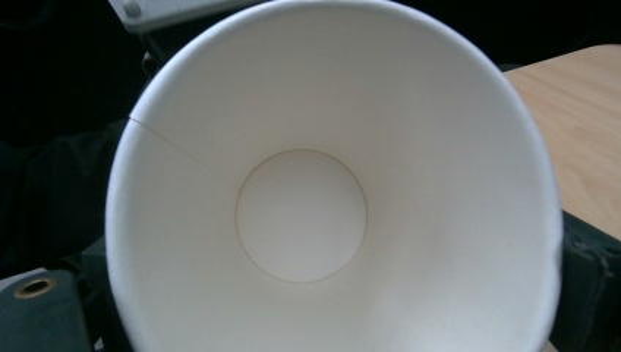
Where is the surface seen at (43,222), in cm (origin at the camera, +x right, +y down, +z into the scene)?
(-25.3, 4.4, 30.0)

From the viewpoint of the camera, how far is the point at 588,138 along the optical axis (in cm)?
31.9

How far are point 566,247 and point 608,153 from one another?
332mm

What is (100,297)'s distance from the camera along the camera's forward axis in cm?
5.9

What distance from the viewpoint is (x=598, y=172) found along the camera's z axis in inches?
11.12

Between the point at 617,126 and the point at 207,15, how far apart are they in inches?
15.79

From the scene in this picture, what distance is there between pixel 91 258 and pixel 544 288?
87 millimetres

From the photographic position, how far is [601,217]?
0.25 metres

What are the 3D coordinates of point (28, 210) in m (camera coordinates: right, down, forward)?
(-0.263, 0.033, 0.295)

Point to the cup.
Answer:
(300, 213)

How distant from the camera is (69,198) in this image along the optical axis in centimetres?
30.1

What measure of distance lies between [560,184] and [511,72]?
0.24 metres

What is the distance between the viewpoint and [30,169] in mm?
299

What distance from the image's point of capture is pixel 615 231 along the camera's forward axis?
237 mm

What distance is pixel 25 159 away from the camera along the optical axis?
303 mm
